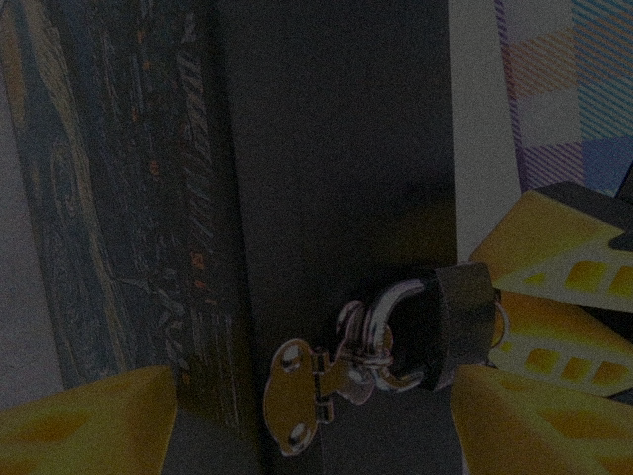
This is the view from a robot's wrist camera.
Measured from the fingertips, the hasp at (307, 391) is 1 cm away.
